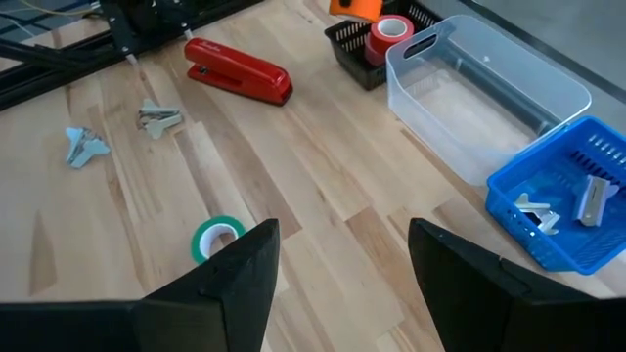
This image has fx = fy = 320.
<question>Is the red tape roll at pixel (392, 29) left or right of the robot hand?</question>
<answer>Right.</answer>
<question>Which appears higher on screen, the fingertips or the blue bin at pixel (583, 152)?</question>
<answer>The blue bin at pixel (583, 152).</answer>
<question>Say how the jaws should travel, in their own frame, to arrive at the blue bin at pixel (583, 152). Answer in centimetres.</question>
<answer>29.3 cm to the right, 4.4 cm down and 25.1 cm forward.</answer>
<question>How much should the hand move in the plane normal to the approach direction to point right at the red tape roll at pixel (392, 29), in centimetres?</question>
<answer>9.9 cm to the right and 9.6 cm up.</answer>
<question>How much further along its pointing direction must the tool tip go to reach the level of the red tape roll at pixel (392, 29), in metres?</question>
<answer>0.421 m.</answer>
